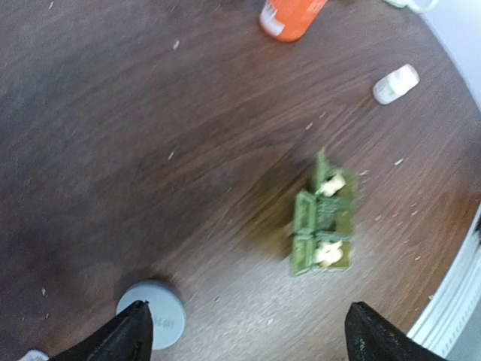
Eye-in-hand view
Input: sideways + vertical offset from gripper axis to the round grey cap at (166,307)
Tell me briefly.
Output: It's 6.1 centimeters left and 6.1 centimeters down.
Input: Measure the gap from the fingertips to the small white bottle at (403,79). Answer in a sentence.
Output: The fingertips are 27.6 centimeters from the small white bottle at (403,79).
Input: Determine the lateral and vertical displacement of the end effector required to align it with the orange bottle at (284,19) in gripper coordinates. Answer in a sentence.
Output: It's 3.4 centimeters right and 15.2 centimeters up in the gripper's frame.
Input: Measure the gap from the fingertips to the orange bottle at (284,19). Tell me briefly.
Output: The fingertips are 25.3 centimeters from the orange bottle at (284,19).
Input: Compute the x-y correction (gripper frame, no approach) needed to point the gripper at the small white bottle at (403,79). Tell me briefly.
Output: The gripper should go 16.8 centimeters right and 10.3 centimeters up.
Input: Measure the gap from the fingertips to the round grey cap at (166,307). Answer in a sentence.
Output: The fingertips are 10.0 centimeters from the round grey cap at (166,307).
